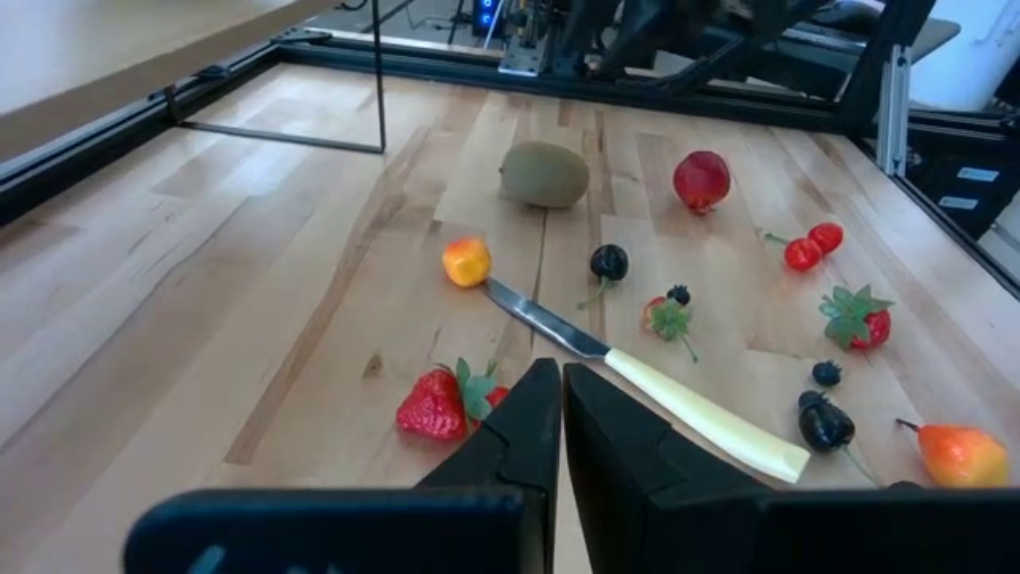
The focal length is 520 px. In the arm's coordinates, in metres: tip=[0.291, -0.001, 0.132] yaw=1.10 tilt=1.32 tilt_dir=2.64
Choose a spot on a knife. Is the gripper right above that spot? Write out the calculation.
Knife: at (638, 370)
Going straight down, the gripper lands: below the picture
Offset right in the picture ~ 0.069 m
Offset up in the picture ~ 0.129 m
Picture right, in the arm's axes = (cos(yaw), sin(yaw)) = (cos(1.10), sin(1.10)) = (0.454, 0.891)
Picture up, in the arm's axes = (-sin(yaw), cos(yaw)) = (-0.891, 0.454)
Move = offset right * picture right + offset up * picture up = 0.069 * (0.454, 0.891) + 0.129 * (-0.891, 0.454) = (-0.084, 0.120) m
Goal = tip + move = (0.291, -0.001) + (-0.084, 0.120) = (0.207, 0.119) m
Distance to move = sqrt((-0.084)**2 + 0.120**2) = 0.146 m
Lined up (within 0.02 m)? 0.146 >= 0.02, so no
